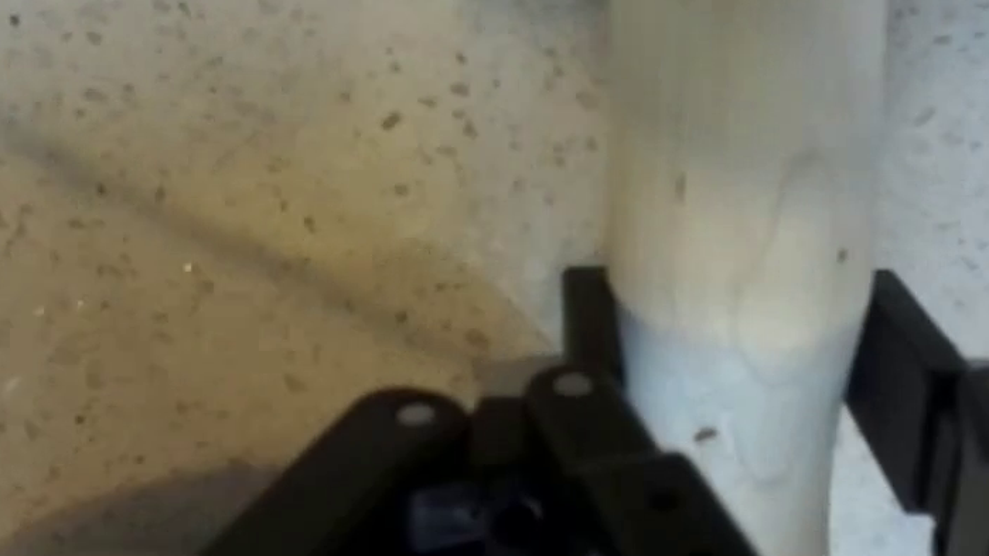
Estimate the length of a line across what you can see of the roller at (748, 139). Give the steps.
True size ≈ 3.8 cm
Opposite edges: (609, 137), (879, 141)
Apparent size = sqrt((879 - 609)^2 + (141 - 137)^2) = 270 px
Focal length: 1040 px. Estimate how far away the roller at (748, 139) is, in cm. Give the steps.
Depth = focal length * true size / apparent size = 1040 * 3.8 / 270 = 14.6 cm
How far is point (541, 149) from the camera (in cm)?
18.7
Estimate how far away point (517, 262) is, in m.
0.196
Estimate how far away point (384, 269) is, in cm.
19.6
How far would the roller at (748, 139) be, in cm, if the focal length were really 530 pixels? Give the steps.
Depth = focal length * true size / apparent size = 530 * 3.8 / 270 = 7.5 cm
